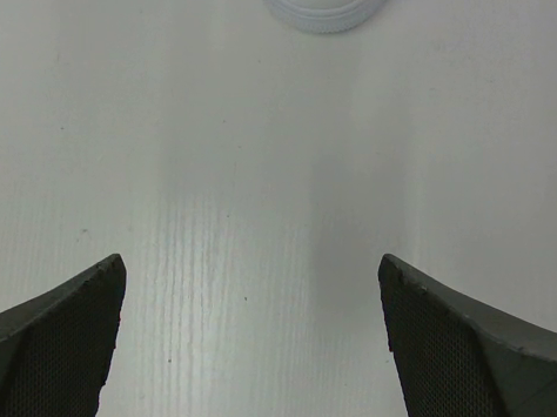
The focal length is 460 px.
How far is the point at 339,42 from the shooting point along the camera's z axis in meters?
0.274

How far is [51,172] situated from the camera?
0.968 feet

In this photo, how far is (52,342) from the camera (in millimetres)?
94

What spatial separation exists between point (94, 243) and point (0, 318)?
204mm

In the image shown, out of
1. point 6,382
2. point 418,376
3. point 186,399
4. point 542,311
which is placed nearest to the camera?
point 6,382

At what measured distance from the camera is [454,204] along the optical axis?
25.7 centimetres

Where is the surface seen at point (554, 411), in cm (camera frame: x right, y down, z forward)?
(3.7, 2.7, 6.3)

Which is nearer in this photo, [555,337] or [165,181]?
[555,337]

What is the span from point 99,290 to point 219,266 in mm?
153

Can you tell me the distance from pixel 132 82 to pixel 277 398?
21.4cm

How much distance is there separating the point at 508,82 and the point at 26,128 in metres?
0.301

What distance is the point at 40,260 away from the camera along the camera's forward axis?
0.956ft

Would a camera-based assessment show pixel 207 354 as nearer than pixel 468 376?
No

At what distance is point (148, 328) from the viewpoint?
0.277 metres

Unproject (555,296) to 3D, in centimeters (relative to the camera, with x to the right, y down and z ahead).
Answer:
(14.5, 4.6, 24.7)

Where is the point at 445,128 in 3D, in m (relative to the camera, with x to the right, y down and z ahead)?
(0.094, -0.045, 0.261)

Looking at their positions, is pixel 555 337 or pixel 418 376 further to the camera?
pixel 418 376

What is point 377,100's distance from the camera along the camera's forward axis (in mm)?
268

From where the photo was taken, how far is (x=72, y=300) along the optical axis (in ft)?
0.341

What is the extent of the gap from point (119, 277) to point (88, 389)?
3.6 centimetres

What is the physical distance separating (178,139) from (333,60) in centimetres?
10.6

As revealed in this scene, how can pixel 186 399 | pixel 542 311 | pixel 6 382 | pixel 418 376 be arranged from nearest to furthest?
1. pixel 6 382
2. pixel 418 376
3. pixel 542 311
4. pixel 186 399

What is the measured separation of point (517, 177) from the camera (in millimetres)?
254
